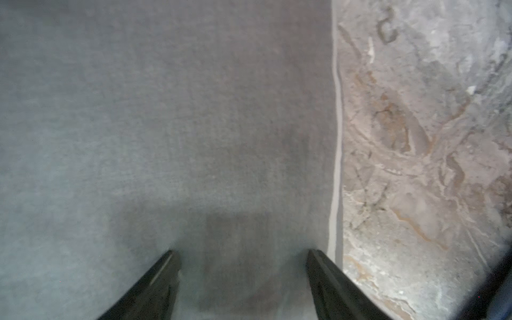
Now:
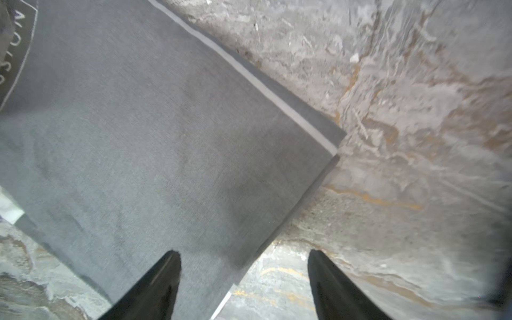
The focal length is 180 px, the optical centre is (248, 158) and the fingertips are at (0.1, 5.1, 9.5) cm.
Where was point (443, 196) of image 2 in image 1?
[462, 243]
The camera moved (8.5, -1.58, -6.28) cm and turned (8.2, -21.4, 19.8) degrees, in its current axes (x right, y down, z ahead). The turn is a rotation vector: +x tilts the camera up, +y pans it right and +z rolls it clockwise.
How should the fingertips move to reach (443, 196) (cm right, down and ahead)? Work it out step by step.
In image 1: (462, 243)
Lens distortion: small
Without the rotation = (462, 243) rotated by (-8.2, 21.4, -19.8) degrees = (898, 196)
Parallax in x = 898 − 443 = 455 px
Pixels from centre = 898 − 248 = 650 px
Depth = (focal length × move right − pixels from centre × move ahead) / parallax = (180 × 8.5 − 650 × (-6.28)) / 455 = (1530 − (-4082)) / 455 = 5612 / 455 = 12.3 cm
Right of the camera ≈ 13.4 cm
Down from the camera ≈ 2.4 cm
From the fingertips = (right, down, depth) − fingertips = (13.4, 2.4, 12.3) − (0.1, 5.1, 9.5) = (13.3, -2.7, 2.8) cm
Is that point where the fingertips would close? no
